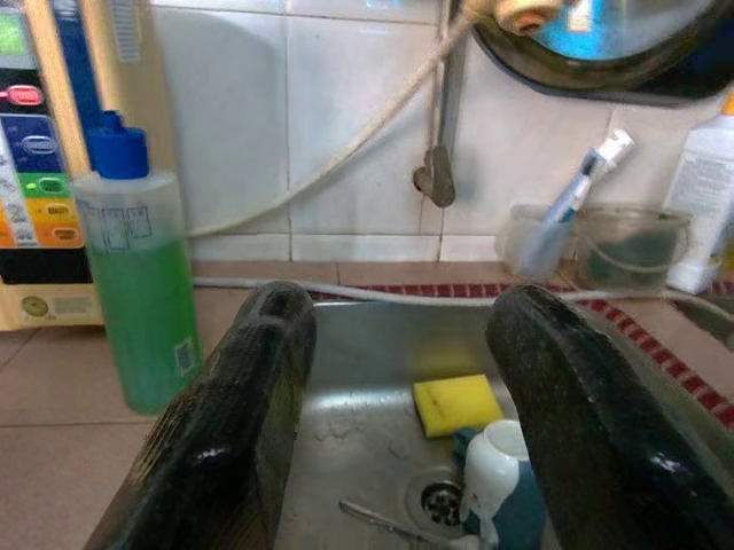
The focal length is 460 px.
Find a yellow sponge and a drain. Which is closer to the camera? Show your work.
Yellow sponge: pixel (454, 403), depth ≈ 55.6 cm
Drain: pixel (442, 497), depth ≈ 48.5 cm
Depths: 48.5 < 55.6
Closer to the camera: drain
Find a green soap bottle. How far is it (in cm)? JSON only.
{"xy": [129, 203], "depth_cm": 27.6}
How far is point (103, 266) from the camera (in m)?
0.287
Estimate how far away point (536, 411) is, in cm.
8.3
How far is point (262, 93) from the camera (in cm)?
49.8
